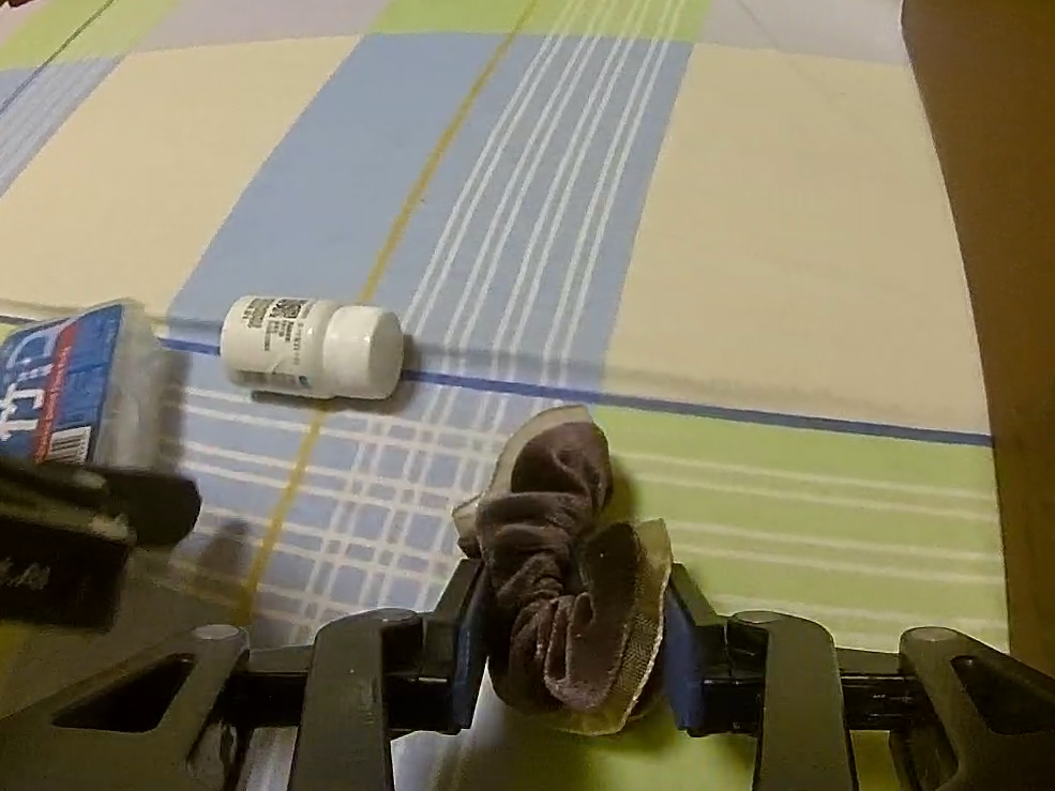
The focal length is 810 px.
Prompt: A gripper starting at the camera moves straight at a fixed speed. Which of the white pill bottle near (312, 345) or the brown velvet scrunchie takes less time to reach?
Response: the brown velvet scrunchie

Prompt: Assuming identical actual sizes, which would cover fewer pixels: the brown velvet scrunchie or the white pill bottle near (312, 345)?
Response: the white pill bottle

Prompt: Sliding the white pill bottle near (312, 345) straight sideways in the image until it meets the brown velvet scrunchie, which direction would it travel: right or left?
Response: right

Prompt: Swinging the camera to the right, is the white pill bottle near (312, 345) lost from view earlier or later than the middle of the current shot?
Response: earlier

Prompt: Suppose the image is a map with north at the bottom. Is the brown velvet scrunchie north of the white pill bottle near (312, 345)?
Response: yes

